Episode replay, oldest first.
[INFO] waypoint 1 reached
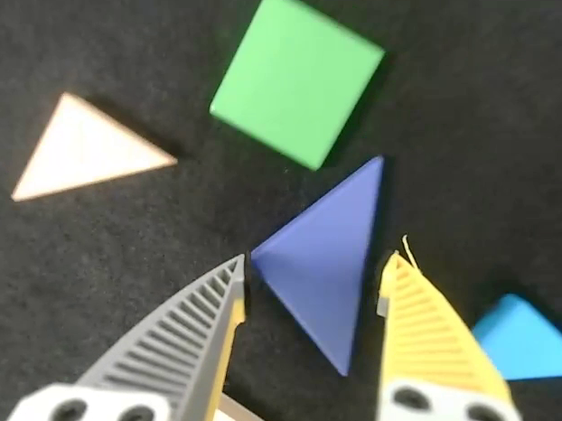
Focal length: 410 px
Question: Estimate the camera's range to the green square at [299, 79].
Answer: about 4.2 inches

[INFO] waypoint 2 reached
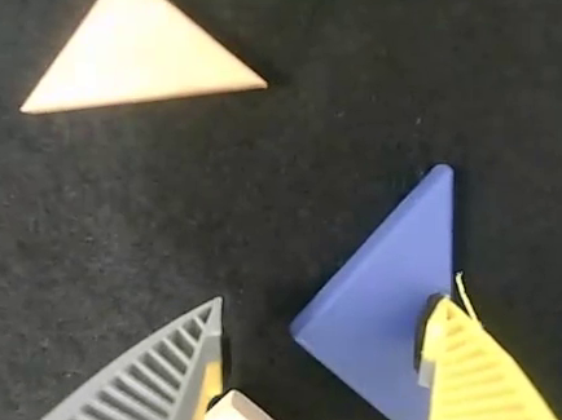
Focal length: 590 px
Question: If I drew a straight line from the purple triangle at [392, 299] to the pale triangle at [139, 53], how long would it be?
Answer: about 2.8 inches

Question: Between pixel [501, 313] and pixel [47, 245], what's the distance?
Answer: about 3.8 inches

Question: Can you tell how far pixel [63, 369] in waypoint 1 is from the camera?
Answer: about 5.1 inches

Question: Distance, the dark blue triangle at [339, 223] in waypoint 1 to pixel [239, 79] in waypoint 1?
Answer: about 1.9 inches

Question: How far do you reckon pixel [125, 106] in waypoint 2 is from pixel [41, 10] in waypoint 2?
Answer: about 1.0 inches

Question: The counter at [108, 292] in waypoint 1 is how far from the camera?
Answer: about 4.9 inches

